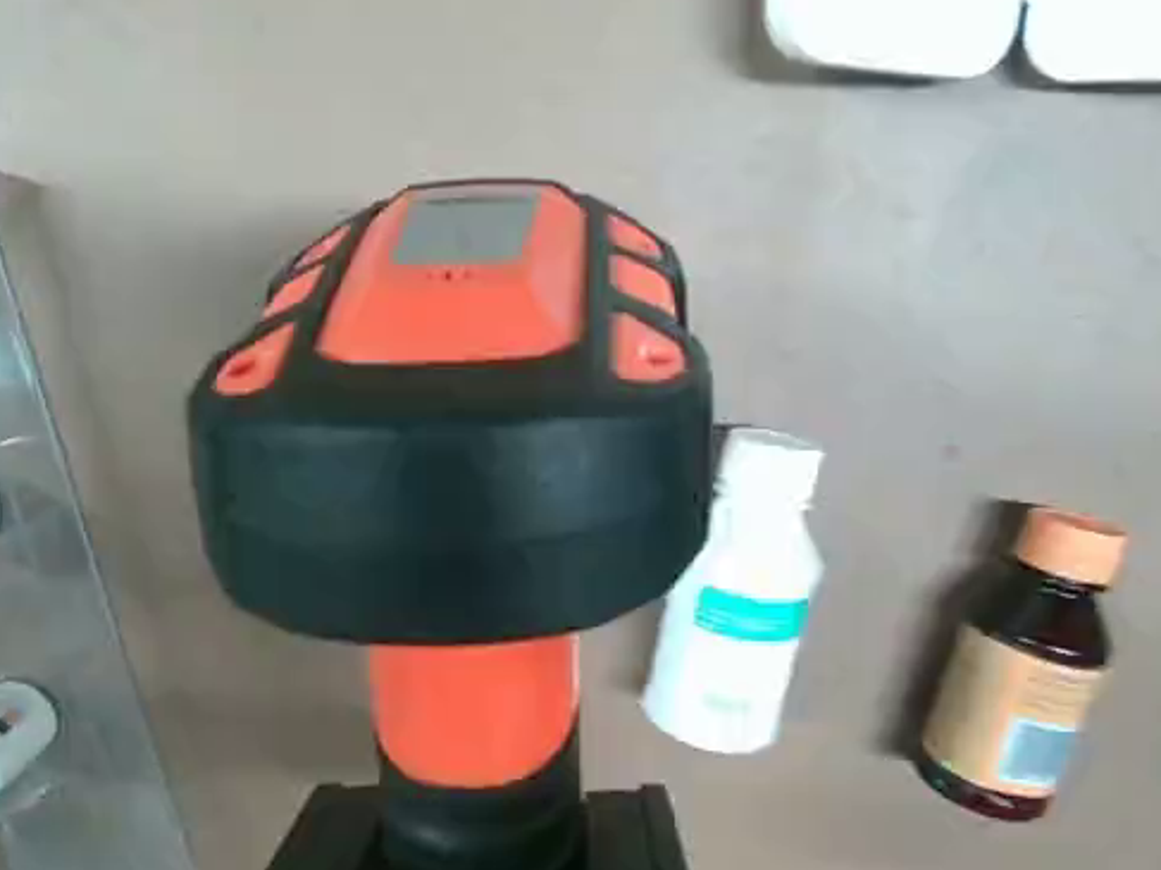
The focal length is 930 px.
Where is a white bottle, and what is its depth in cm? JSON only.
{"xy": [735, 620], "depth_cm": 28.2}
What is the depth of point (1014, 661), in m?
0.289
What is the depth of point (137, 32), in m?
0.272
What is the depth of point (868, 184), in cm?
27.9
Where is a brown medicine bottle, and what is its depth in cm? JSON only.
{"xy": [1031, 651], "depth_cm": 28.7}
